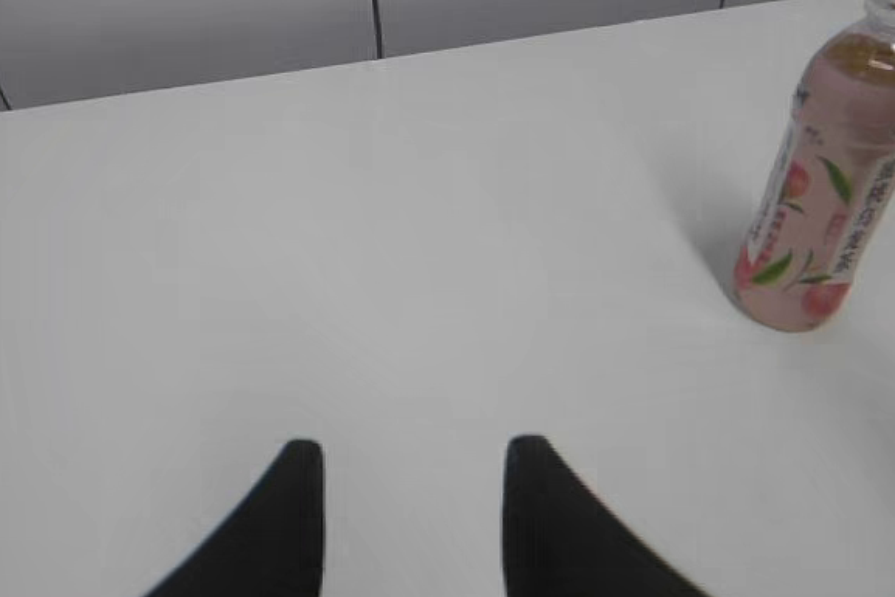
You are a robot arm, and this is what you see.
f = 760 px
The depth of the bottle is 0.39m.
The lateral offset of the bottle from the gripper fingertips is 0.22m right.
